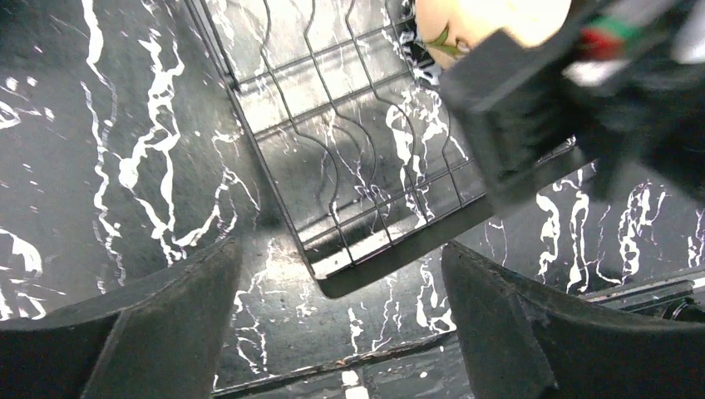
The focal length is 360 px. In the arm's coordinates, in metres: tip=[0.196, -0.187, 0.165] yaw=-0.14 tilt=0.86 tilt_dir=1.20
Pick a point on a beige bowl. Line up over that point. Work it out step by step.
Beige bowl: at (456, 22)
Where the gripper would land: (294, 215)
Gap right in the picture ≈ 0.107 m
Gap up in the picture ≈ 0.140 m
Picture right, in the arm's axes = (cos(yaw), sin(yaw)) = (cos(-0.14), sin(-0.14)) = (0.990, -0.140)
Picture up, in the arm's axes = (-sin(yaw), cos(yaw)) = (0.140, 0.990)
Move = gap right × picture right + gap up × picture up = 0.107 × (0.990, -0.140) + 0.140 × (0.140, 0.990) = (0.126, 0.124) m
Goal = tip + move = (0.196, -0.187) + (0.126, 0.124) = (0.322, -0.063) m
Distance to move = √(0.126² + 0.124²) = 0.177 m
Lined up before the move (within 0.02 m)? 0.177 ≥ 0.02, so no
